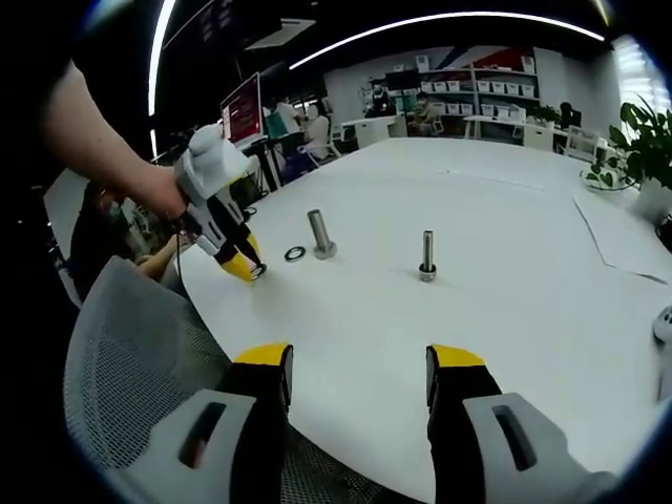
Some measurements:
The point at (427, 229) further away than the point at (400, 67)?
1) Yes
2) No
2
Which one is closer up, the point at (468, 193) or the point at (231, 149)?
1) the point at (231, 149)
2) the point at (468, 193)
1
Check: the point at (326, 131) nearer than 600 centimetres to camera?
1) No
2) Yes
2
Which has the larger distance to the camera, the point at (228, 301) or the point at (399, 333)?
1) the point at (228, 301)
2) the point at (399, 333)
1
